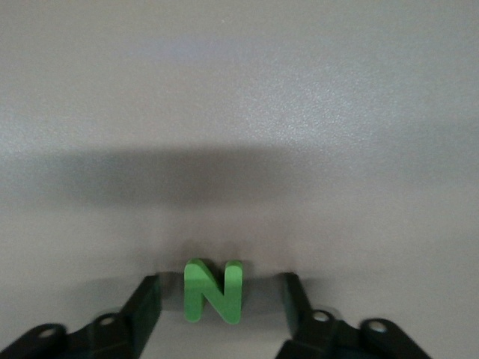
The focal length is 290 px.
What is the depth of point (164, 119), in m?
0.141
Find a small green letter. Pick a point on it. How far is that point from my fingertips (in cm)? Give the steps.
Where the fingertips would meet: pixel (221, 286), depth ~ 16.4 cm
Small green letter: pixel (202, 287), depth ~ 14.5 cm
Ahead = object depth - fingertip depth = 14.5 - 16.4 = -1.9 cm
Right of the fingertips ~ -0.9 cm
Down from the fingertips ~ -0.6 cm
Straight-line distance = sqrt(ahead**2 + right**2 + down**2) = sqrt((-1.9)**2 + (-0.9)**2 + (-0.6)**2) = 2.2 cm
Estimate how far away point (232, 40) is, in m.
0.136
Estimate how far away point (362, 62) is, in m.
0.136
